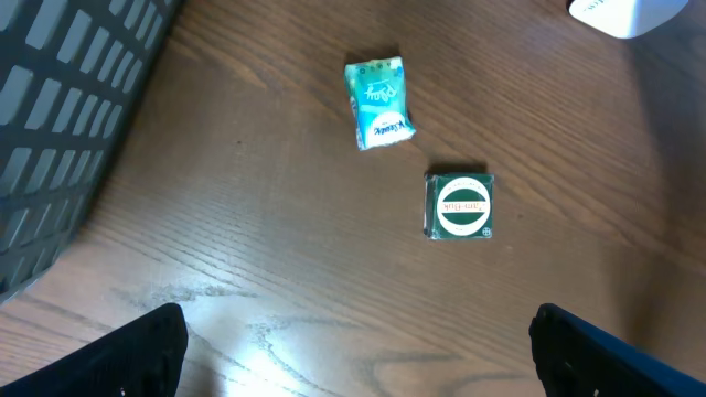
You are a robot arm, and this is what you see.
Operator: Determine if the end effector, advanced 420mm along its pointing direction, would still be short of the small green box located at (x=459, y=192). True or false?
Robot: false
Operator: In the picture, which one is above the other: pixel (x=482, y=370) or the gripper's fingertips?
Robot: the gripper's fingertips
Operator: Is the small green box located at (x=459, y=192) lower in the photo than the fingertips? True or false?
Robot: false
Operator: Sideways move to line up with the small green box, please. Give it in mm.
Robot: right by 100mm
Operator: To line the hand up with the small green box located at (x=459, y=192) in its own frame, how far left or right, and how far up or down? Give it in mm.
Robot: right by 100mm; down by 73mm
